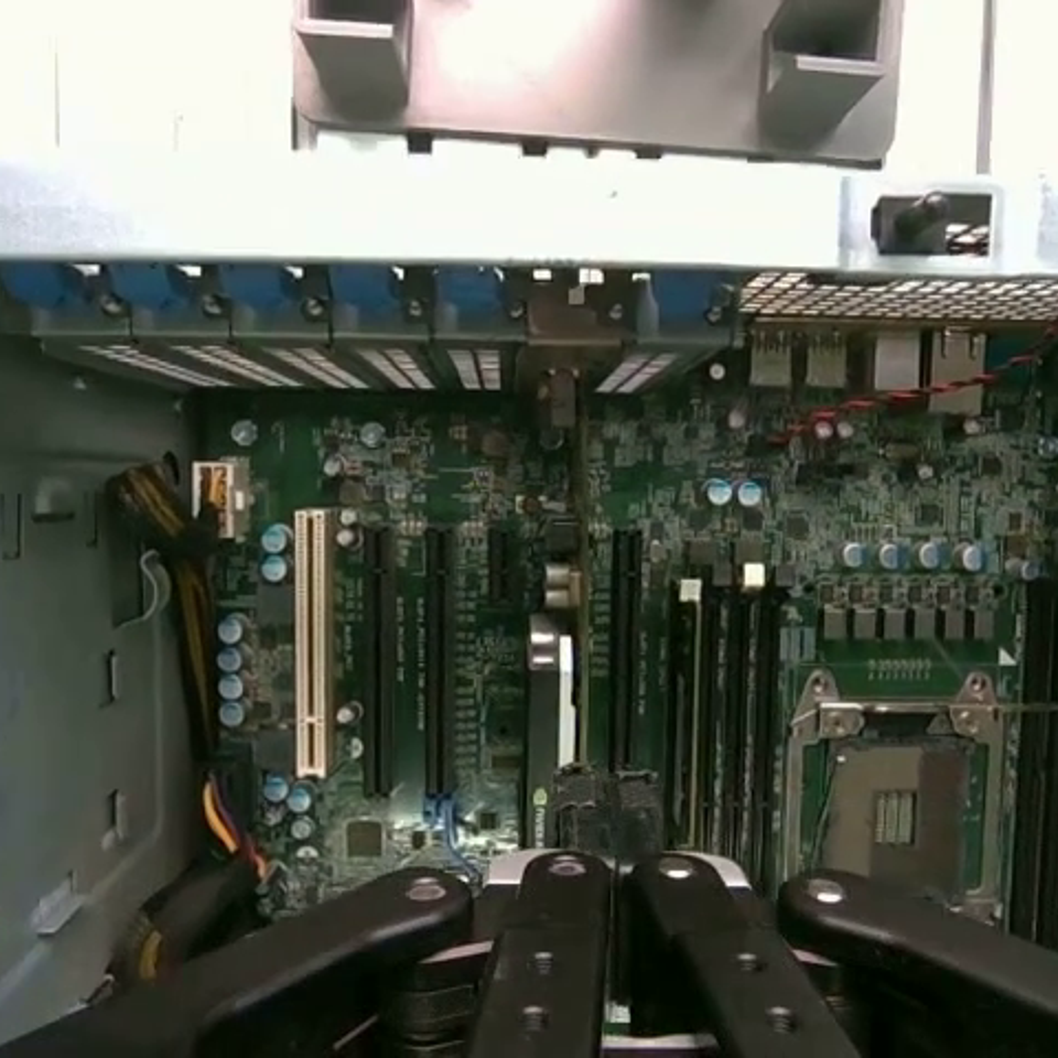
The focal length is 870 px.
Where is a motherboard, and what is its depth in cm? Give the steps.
Location: (713, 616)
Endpoints: (220, 620), (1031, 625)
Size in pixels = sqrt((1031 - 220)^2 + (625 - 620)^2) = 811 px
Physical size ≈ 27.4 cm
Depth = focal length * physical size / size in pixels = 870 * 27.4 / 811 = 29.4 cm
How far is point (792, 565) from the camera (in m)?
0.276
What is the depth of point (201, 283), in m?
0.173
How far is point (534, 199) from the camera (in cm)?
13.6
